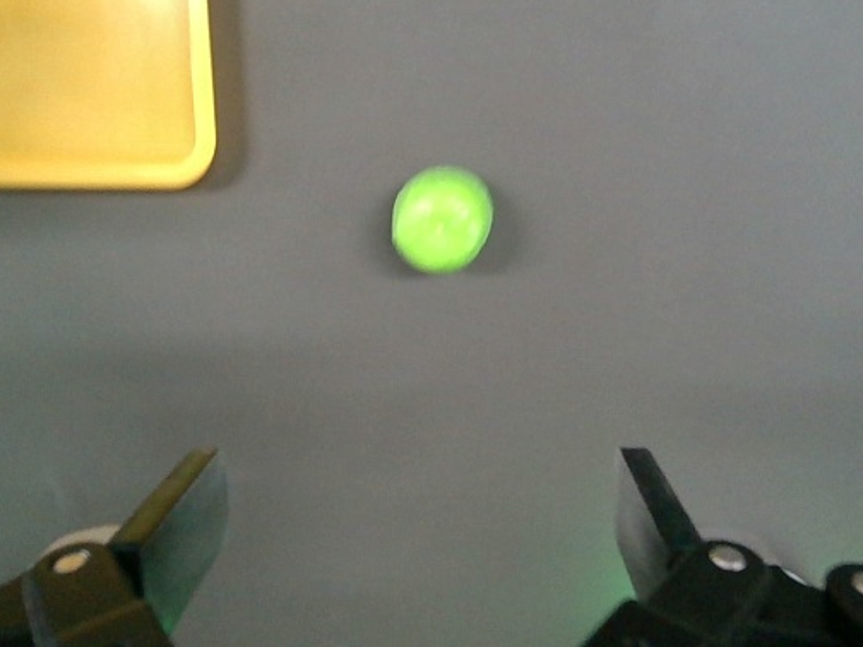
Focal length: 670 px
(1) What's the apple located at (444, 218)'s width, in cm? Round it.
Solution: 7 centimetres
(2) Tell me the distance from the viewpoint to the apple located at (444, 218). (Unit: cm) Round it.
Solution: 46 centimetres
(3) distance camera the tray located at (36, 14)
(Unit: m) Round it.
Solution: 0.50 metres
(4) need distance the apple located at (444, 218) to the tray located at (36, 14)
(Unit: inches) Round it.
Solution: 14 inches
